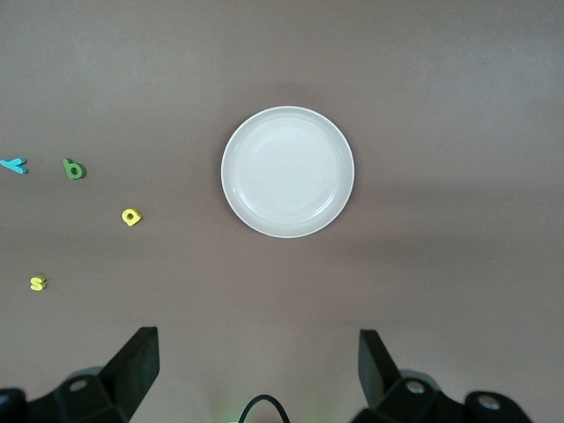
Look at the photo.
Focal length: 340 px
> For my lab report, what is the width of the plate in millimetres? No need to be exact.
The real-world width of the plate is close to 197 mm.
